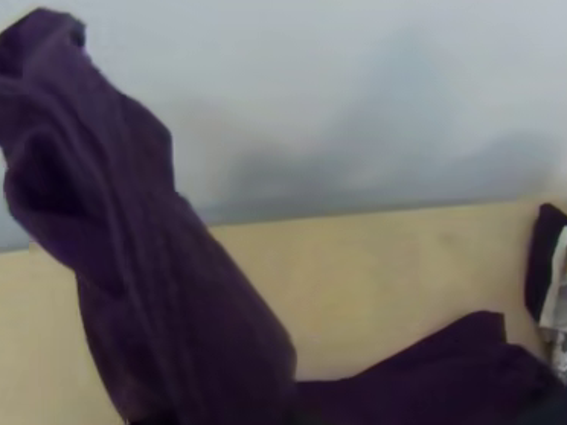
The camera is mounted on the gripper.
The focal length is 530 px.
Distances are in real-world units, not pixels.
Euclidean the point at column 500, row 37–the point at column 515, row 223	23.8 cm
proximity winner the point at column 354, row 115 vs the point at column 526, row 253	the point at column 354, row 115
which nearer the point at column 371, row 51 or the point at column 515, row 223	the point at column 371, row 51
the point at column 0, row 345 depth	30.0 cm
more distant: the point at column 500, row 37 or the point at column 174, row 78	the point at column 500, row 37
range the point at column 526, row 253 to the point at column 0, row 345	53.7 cm
